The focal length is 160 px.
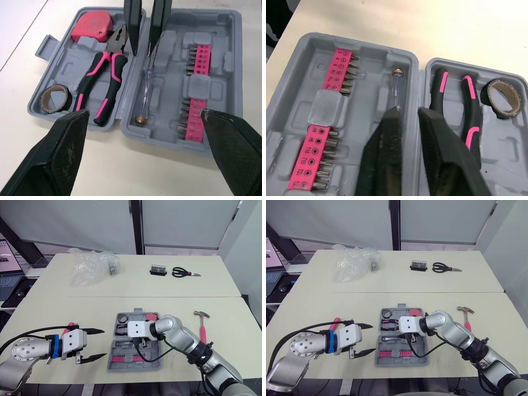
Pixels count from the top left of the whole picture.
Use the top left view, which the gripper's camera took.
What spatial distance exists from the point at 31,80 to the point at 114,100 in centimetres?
14.8

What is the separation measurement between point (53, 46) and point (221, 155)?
10.04 inches

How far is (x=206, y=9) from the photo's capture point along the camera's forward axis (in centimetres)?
22.4

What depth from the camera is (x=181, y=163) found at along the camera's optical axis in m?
0.16

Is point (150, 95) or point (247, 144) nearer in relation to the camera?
point (247, 144)

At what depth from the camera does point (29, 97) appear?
234 millimetres

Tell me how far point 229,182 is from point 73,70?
0.22 metres

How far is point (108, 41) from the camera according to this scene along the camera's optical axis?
0.24m

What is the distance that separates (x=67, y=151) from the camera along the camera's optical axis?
0.07 metres

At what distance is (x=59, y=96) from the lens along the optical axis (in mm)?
216

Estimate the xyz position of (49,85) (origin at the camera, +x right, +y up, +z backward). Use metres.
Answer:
(-0.116, 0.018, -0.224)

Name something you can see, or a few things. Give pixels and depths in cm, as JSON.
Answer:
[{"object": "screwdriver", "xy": [144, 95], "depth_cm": 19.4}, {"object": "open tool case", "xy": [165, 60], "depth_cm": 20.7}]

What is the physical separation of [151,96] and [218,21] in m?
0.15

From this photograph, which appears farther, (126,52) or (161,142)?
(126,52)

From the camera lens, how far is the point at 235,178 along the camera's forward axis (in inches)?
2.74

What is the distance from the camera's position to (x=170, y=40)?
0.22m

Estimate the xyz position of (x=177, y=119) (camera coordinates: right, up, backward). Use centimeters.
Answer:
(5.0, -2.3, -18.0)

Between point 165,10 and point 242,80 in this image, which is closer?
point 165,10
